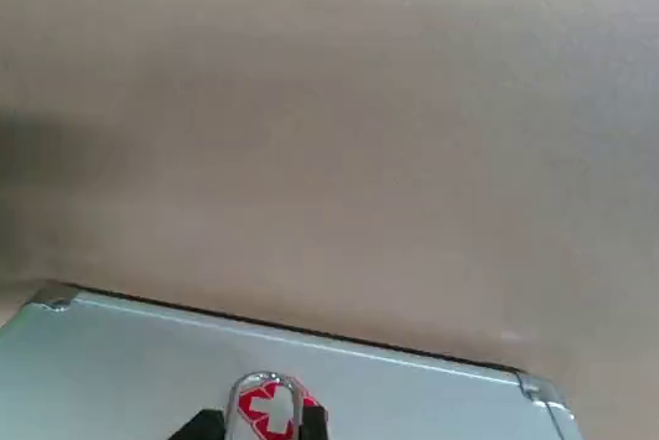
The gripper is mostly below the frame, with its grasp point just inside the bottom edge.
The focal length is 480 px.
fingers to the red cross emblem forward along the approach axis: 1.9 centimetres
